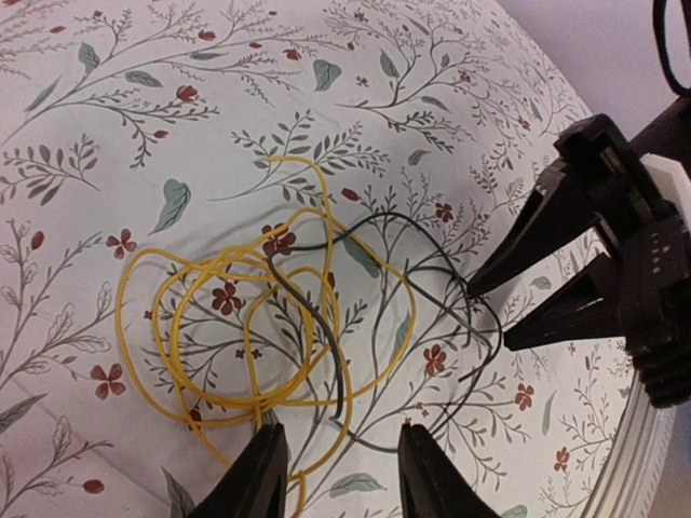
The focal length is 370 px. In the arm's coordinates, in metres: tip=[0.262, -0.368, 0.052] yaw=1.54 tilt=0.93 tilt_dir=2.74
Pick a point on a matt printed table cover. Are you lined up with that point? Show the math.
Matt printed table cover: pixel (147, 110)
Where the gripper would land if it went straight down: (289, 427)
Gap right in the image ≈ -0.082 m
Gap up in the image ≈ 0.138 m
Image right, in the arm's axes = (cos(yaw), sin(yaw)) = (cos(1.54), sin(1.54)) = (0.031, 1.000)
Image up, in the arm's axes = (-sin(yaw), cos(yaw)) = (-1.000, 0.031)
Move = gap right × image right + gap up × image up = -0.082 × (0.031, 1.000) + 0.138 × (-1.000, 0.031) = (-0.141, -0.078) m
Target = tip + move = (0.262, -0.368) + (-0.141, -0.078) = (0.121, -0.446) m
Distance to move = √((-0.141)² + (-0.078)²) = 0.161 m
Lined up (within 0.02 m)? 0.161 ≥ 0.02, so no
